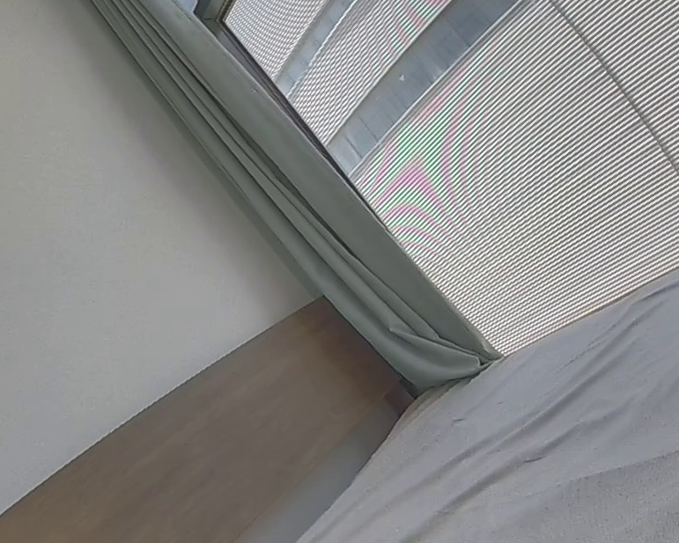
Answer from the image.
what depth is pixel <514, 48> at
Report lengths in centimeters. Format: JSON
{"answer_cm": 111.0}

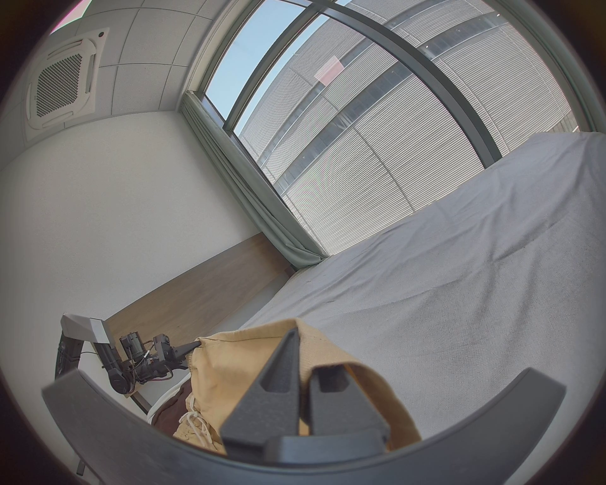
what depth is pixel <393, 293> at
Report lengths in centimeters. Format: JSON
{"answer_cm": 35.8}

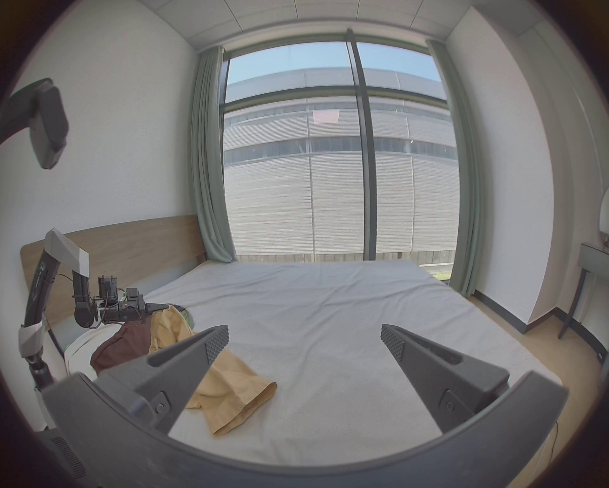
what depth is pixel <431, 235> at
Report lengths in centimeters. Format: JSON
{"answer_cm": 132.1}

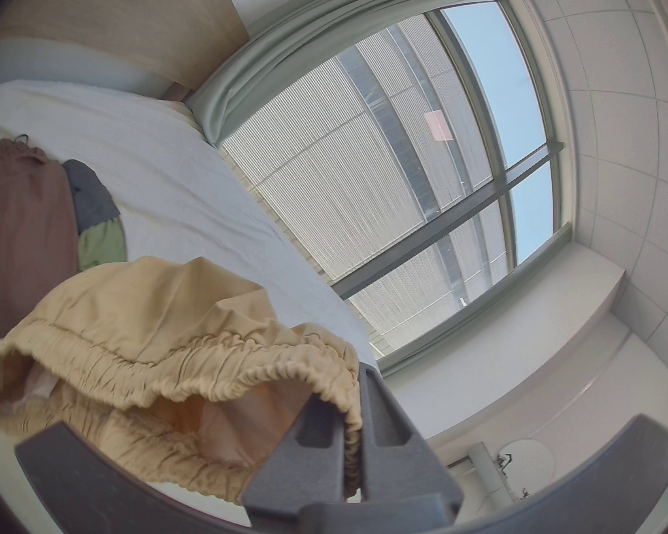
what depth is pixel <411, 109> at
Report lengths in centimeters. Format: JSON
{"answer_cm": 107.0}

